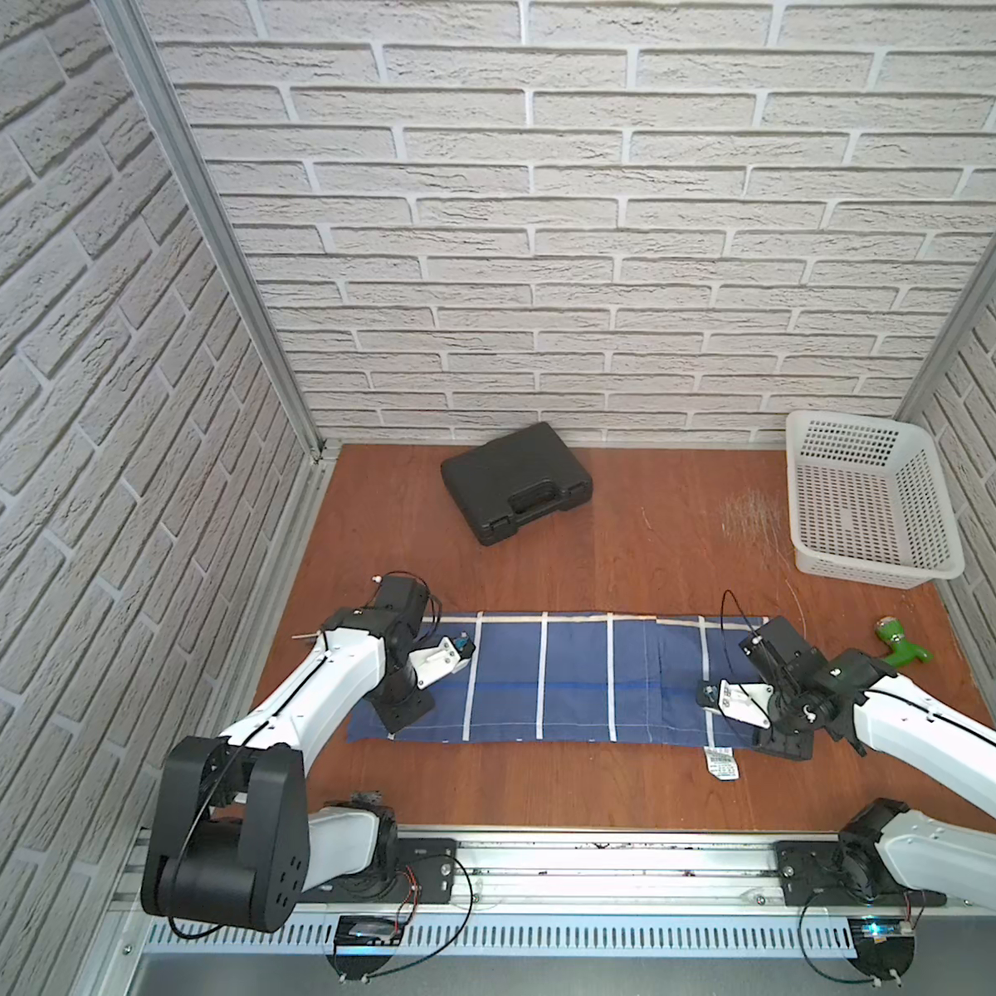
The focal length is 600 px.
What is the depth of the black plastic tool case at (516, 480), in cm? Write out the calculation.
Actual size ≈ 24.8 cm
Endpoints: (457, 507), (576, 454)
Size in the image = √((576 - 457)² + (507 - 454)²) = 130 px
Distance from the camera = focal length · actual size / size in the image = 600 · 24.8 / 130 = 114.5 cm
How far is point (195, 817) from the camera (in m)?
0.42
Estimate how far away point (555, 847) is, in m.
0.79
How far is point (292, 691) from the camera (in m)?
0.51
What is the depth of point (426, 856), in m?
0.76
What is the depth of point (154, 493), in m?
0.79
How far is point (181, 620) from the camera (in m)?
0.85
